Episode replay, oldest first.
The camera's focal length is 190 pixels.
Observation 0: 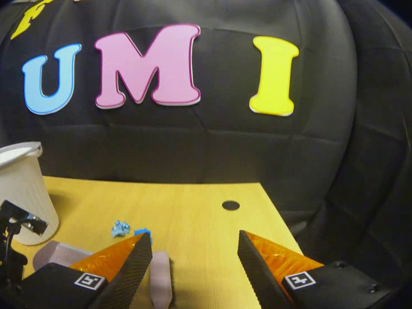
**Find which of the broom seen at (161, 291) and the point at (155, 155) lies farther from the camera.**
The point at (155, 155), by depth.

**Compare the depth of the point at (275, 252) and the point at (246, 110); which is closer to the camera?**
Closer: the point at (275, 252)

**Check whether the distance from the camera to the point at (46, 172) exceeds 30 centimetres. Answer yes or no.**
Yes.

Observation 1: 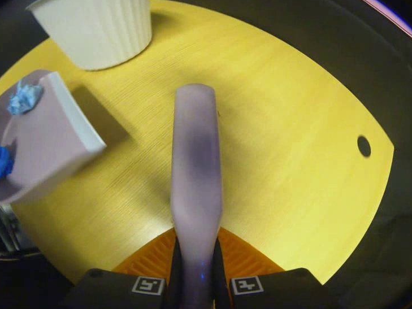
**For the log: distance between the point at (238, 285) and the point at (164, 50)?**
Roughly 29.5 centimetres in a straight line.

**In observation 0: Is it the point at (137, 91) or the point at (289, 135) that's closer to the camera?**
Going with the point at (137, 91).

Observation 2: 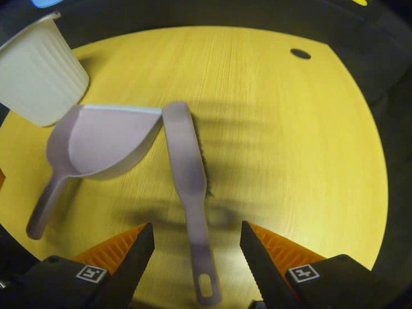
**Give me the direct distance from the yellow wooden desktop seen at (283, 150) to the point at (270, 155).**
That's roughly 1.9 centimetres.

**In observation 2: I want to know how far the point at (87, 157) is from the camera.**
Around 22.2 centimetres.

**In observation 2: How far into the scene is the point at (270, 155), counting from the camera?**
The point at (270, 155) sits about 21.1 centimetres away.

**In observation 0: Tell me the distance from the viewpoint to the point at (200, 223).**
It's about 42.9 centimetres away.

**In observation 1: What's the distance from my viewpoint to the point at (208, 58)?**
It's 21.9 centimetres away.

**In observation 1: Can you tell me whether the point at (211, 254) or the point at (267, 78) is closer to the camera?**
The point at (211, 254) is closer.

